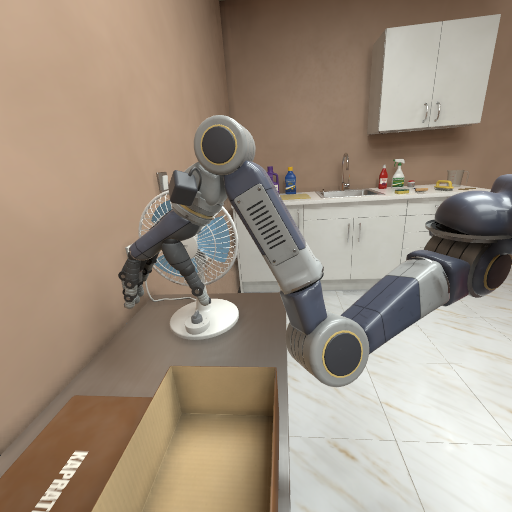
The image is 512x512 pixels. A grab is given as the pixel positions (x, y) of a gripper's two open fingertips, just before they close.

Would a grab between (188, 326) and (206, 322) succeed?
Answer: No

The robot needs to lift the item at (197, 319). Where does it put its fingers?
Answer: [[188, 320], [206, 317]]

